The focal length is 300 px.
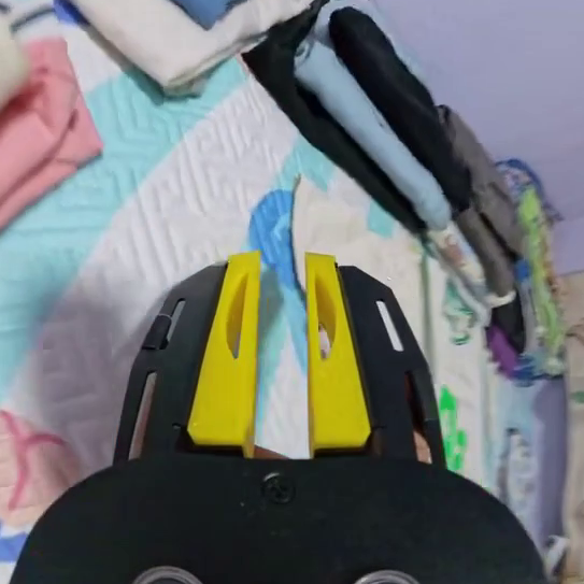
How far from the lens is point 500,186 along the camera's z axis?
0.562m

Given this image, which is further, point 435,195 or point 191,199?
point 435,195

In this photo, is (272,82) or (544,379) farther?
(544,379)

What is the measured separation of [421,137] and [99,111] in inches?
13.95

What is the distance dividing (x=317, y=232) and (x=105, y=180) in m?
0.184

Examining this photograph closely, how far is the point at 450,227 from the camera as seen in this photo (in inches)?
17.38

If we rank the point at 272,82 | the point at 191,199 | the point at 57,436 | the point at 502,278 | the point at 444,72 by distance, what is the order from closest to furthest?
the point at 57,436 → the point at 191,199 → the point at 272,82 → the point at 502,278 → the point at 444,72

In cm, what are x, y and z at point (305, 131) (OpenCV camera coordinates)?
(1.5, -16.6, 28.6)

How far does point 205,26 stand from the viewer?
15.4 centimetres

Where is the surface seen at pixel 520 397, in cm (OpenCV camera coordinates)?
(103.0, 50.7, 111.4)

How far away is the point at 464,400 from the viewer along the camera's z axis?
1.637 ft

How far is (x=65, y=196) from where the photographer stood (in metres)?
0.117

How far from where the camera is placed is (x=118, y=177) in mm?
140

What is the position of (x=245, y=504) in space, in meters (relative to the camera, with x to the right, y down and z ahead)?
(-0.008, 0.039, 0.048)

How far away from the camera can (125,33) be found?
0.124 meters

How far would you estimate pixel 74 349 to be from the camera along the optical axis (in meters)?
0.113

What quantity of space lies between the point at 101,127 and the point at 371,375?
18.1 cm

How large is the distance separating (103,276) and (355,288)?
0.115 meters

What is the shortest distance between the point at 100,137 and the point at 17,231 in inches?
2.83

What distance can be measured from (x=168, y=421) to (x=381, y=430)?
50 mm

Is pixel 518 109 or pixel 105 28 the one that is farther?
pixel 518 109

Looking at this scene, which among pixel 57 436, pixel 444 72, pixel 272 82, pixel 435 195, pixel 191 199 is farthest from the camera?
pixel 444 72

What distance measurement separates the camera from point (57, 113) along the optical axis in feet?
0.300
